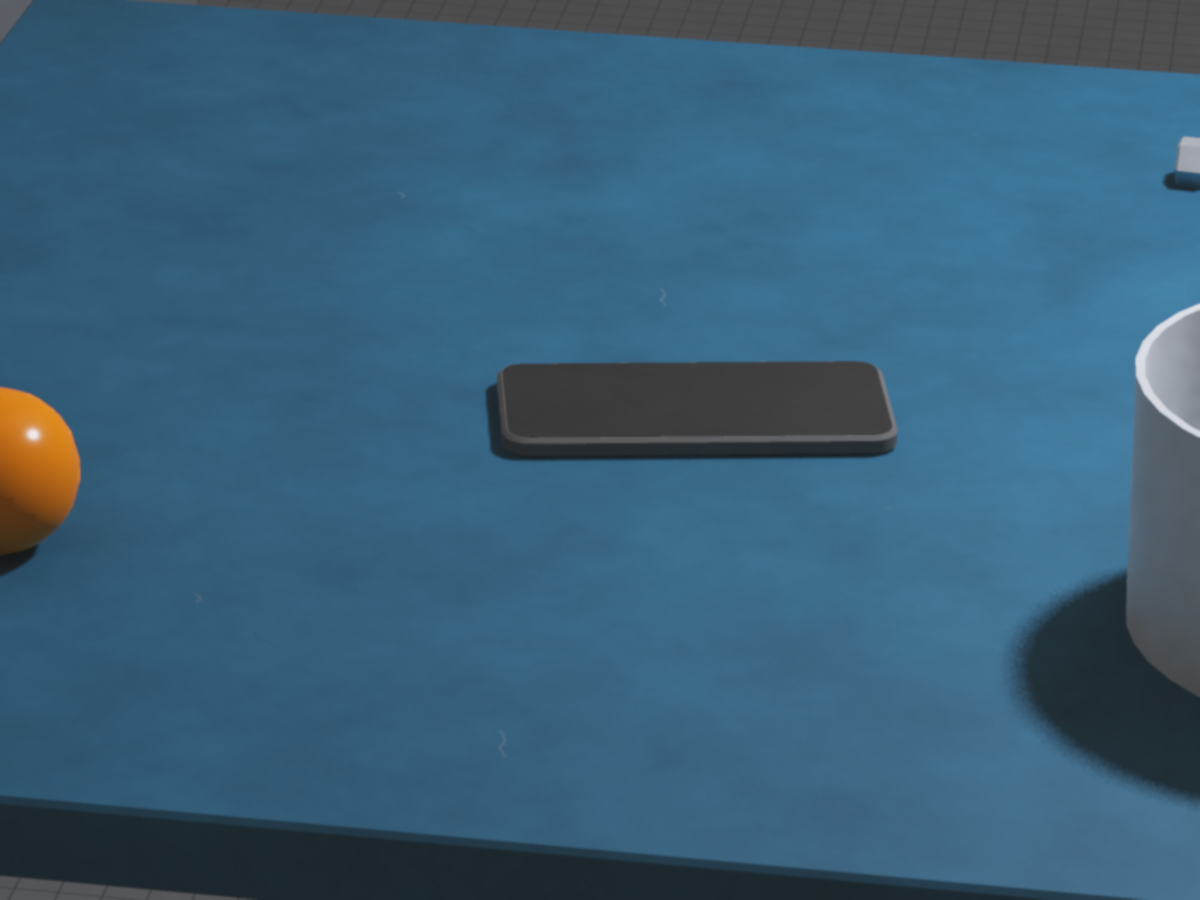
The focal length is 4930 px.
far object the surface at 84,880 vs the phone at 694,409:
the phone at 694,409
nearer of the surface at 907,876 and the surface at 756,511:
the surface at 907,876
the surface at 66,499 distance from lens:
1.74 metres
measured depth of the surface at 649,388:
1.87 metres
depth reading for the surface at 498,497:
1.80 metres
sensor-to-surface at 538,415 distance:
1.85 metres
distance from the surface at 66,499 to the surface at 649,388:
0.25 metres
